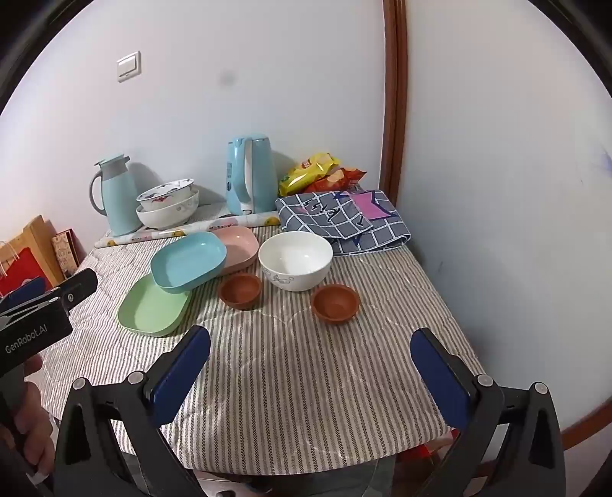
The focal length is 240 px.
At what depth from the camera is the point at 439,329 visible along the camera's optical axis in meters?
0.33

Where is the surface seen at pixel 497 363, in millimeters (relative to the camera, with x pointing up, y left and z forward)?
(-214, -386, 338)

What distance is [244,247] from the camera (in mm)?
501

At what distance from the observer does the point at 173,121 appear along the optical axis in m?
0.53

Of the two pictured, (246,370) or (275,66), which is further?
(275,66)

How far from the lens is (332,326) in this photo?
13.50 inches

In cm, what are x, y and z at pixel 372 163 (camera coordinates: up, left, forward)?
(32.5, -20.8, 72.6)

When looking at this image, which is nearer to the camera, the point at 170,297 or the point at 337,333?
the point at 337,333

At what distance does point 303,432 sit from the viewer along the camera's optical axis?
22.1 cm

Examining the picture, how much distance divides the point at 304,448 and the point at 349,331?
0.595 ft

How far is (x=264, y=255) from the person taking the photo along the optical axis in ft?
1.30

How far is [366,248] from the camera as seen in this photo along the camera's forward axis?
1.598ft

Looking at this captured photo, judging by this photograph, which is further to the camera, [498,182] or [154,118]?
[154,118]

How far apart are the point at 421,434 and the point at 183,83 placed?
3.023 ft

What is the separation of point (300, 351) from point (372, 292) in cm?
16.7

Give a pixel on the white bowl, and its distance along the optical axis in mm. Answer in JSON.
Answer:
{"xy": [295, 260], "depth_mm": 433}

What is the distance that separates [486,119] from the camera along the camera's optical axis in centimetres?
29.4

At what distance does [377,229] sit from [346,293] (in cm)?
20.5
